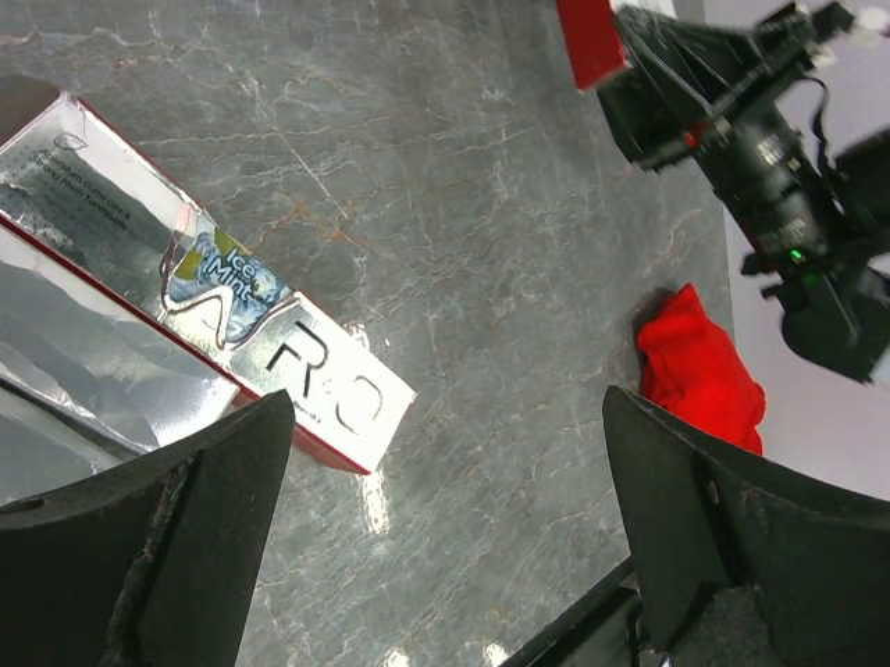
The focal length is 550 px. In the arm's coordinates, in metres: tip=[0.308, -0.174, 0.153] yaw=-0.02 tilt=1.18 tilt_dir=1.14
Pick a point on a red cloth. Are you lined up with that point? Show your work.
Red cloth: pixel (697, 375)
Where the gripper would land if it went straight down: (236, 405)
Error right in the picture ≈ 0.423 m
Error up in the picture ≈ 0.027 m
Picture right, in the arm's axes = (cos(yaw), sin(yaw)) = (cos(-0.02), sin(-0.02)) = (1.000, -0.020)
Picture up, in the arm's axes = (-sin(yaw), cos(yaw)) = (0.020, 1.000)
Move = error right * picture right + error up * picture up = 0.423 * (1.000, -0.020) + 0.027 * (0.020, 1.000) = (0.424, 0.019) m
New position = tip + move = (0.308, -0.174) + (0.424, 0.019) = (0.732, -0.155) m
Distance to move = sqrt(0.424^2 + 0.019^2) = 0.424 m
Lined up (within 0.02 m)? 0.424 >= 0.02, so no
